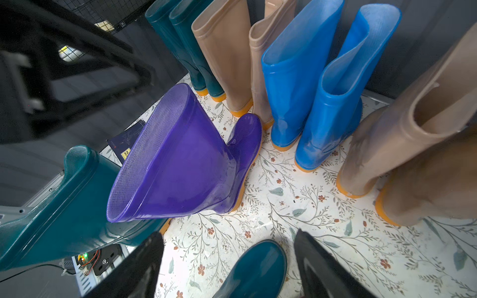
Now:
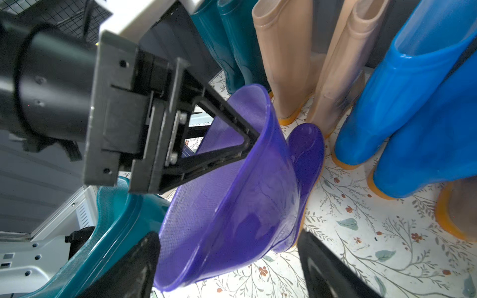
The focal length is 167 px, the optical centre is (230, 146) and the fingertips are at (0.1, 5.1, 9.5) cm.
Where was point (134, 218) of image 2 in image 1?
[90, 175]
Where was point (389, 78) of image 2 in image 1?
[269, 79]
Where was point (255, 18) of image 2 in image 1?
[193, 30]
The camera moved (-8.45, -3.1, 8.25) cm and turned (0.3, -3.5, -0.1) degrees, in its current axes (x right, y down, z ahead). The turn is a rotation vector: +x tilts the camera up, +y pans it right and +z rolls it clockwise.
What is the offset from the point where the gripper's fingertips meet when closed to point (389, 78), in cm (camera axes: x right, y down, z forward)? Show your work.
Match in image 1: (269, 79)
Lens distortion: small
With the camera's turn undone = (269, 79) rotated by (-0.3, 3.5, 0.1) degrees = (280, 79)
Shift in x = 280 - 389 = -109 px
Pixels from centre = 280 - 230 = 50 px
Depth = (focal length × move right - pixels from centre × move ahead) / shift = (167 × (-8.45) - 50 × 8.25) / (-109) = (-1411.15 - 412.5) / (-109) = -1823.65 / (-109) = 16.7 cm
Right of the camera ≈ 15.9 cm
Down from the camera ≈ -6.3 cm
From the fingertips = (right, down, depth) - fingertips = (15.9, -6.3, 16.7) - (0.1, 5.1, 9.5) = (15.8, -11.4, 7.2) cm
Between the fingers? no
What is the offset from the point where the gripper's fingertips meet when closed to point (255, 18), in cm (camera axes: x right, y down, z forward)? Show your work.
Match in image 1: (193, 30)
Lens distortion: small
With the camera's turn undone = (193, 30) rotated by (-0.3, 3.5, 0.1) degrees = (204, 33)
Shift in x = 204 - 255 = -51 px
Pixels from centre = 204 - 230 = -26 px
Depth = (focal length × move right - pixels from centre × move ahead) / shift = (167 × (-8.45) - (-26) × 8.25) / (-51) = (-1411.15 - (-214.5)) / (-51) = -1196.65 / (-51) = 23.5 cm
Right of the camera ≈ 3.4 cm
Down from the camera ≈ -16.7 cm
From the fingertips = (right, down, depth) - fingertips = (3.4, -16.7, 23.5) - (0.1, 5.1, 9.5) = (3.3, -21.8, 14.0) cm
Between the fingers? no
